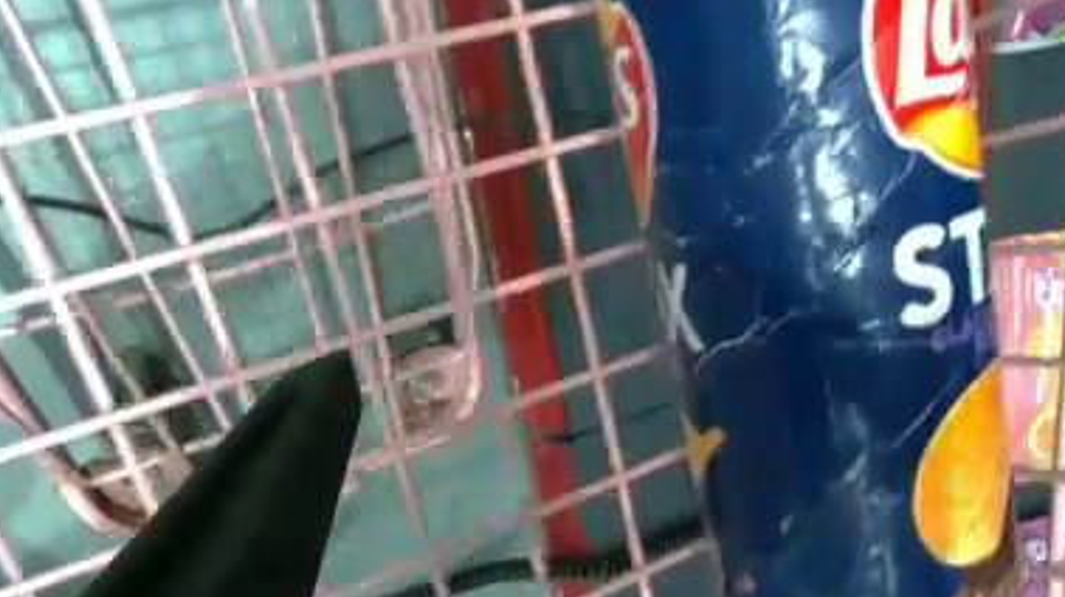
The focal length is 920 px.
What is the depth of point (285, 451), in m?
0.108
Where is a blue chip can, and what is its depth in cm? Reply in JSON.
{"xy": [787, 21], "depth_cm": 14.4}
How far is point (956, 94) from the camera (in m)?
0.155
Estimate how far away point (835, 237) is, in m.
0.154
